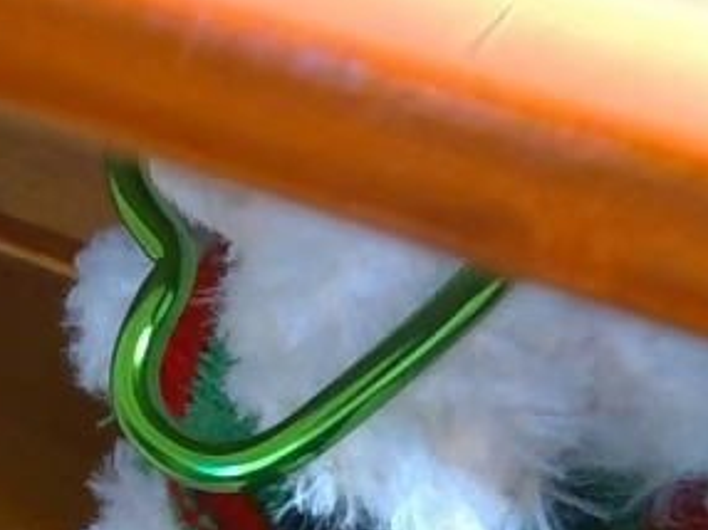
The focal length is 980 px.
What's the range from the camera to the surface at (x=303, y=60)?
7.6 centimetres.
How far back from the lens is the surface at (x=659, y=355)?
8.2 centimetres.
What's the depth to the surface at (x=454, y=387)?
8.2 centimetres.
Estimate the real-world distance between the surface at (x=602, y=466) and the surface at (x=659, y=355).
1.1 centimetres.
From this vantage point, how far off is the surface at (x=597, y=367)?
8.2 centimetres.
Please tell me the depth of the surface at (x=610, y=271) as seen from the camera.
7.6 centimetres.
What is the direct line distance between the surface at (x=303, y=60) and the surface at (x=597, y=367)?
3.5 centimetres.
what is distance of the surface at (x=602, y=466) to the camera
8.5 centimetres.
